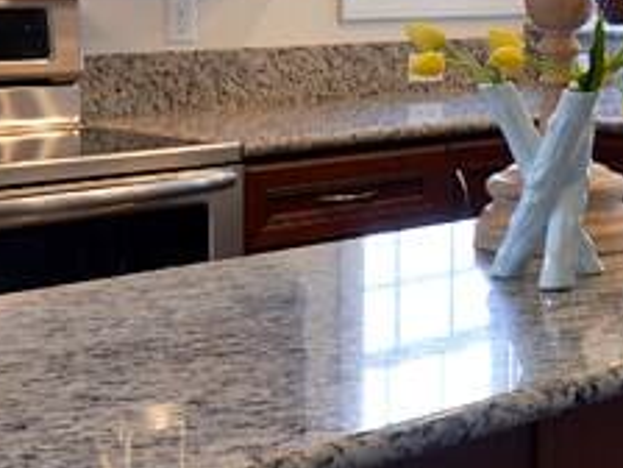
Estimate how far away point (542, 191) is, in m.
1.535
